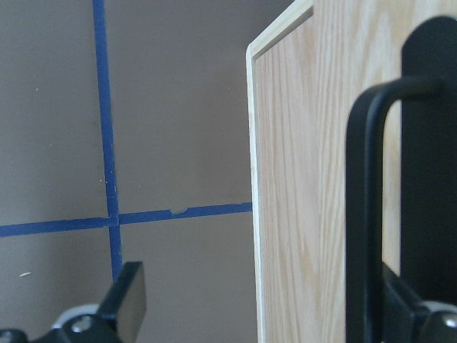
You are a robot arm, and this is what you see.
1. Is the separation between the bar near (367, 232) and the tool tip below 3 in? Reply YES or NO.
YES
